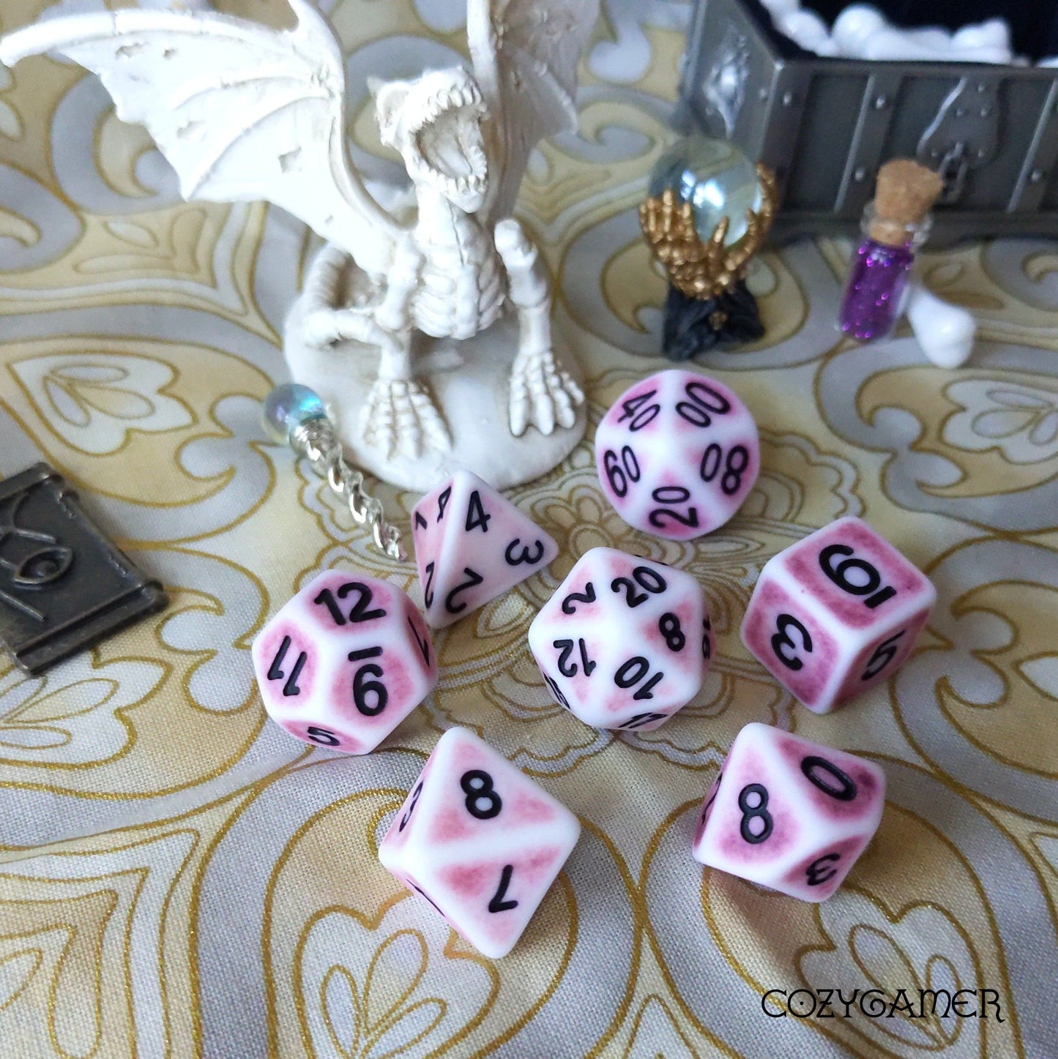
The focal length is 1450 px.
length the glass bottle with cork please
In millimetres, please.
Answer:
26
length the gold claw stand please
In millimetres, please.
Answer:
27
What's the distance from my viewpoint to the glass bottle with cork? In millimetres, please.
Answer:
202
